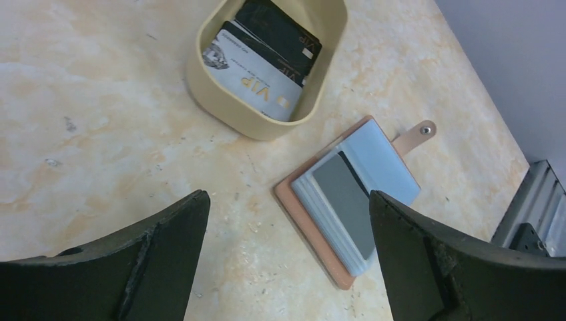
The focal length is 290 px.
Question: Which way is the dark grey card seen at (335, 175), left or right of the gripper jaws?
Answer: Right!

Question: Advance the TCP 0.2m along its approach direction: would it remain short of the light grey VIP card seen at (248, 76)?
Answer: no

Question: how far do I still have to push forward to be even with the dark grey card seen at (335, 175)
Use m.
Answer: 0.071m along the approach axis.

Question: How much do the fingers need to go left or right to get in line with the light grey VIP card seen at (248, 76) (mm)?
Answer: Estimate: 33mm to the left.

